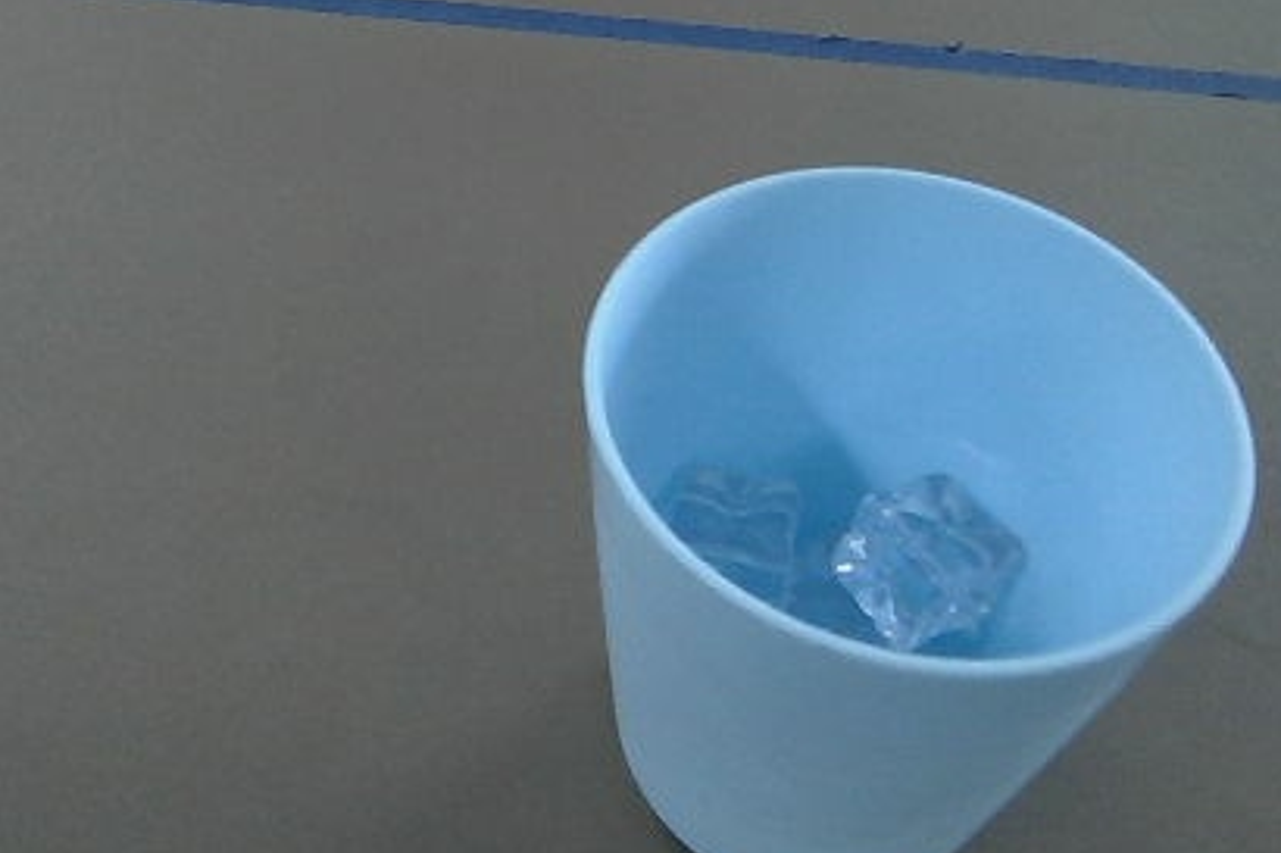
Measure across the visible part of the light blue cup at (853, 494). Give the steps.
Real span: about 7.4 cm
Endpoints: (621, 262), (1083, 724)
Span in pixels = sqrt((1083 - 621)^2 + (724 - 262)^2) = 653 px
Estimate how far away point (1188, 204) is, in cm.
32.4
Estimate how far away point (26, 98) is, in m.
0.345
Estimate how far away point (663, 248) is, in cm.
18.9
